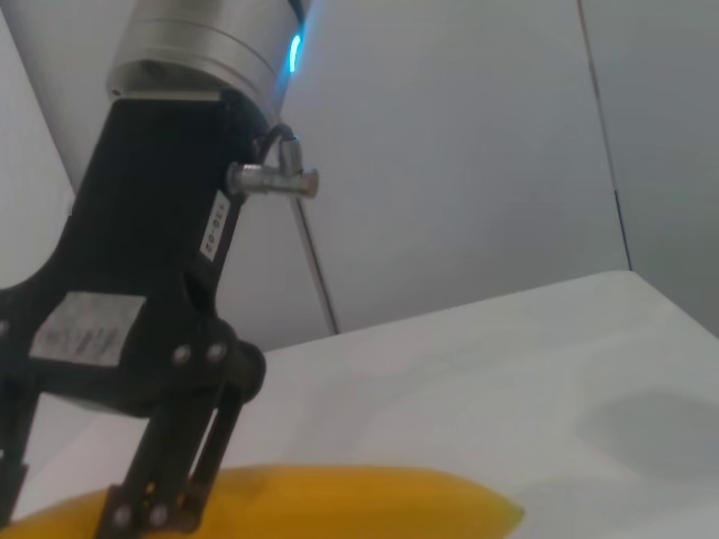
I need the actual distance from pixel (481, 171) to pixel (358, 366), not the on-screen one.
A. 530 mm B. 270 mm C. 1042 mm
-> B. 270 mm
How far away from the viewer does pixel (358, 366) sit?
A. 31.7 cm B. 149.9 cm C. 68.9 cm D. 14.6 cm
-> C. 68.9 cm
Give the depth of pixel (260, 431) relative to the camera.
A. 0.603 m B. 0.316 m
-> A. 0.603 m
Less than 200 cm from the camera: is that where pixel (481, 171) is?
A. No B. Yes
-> B. Yes
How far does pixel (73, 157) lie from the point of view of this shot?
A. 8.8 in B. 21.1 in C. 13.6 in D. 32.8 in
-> D. 32.8 in
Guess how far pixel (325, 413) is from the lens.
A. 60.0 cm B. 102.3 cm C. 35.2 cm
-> A. 60.0 cm
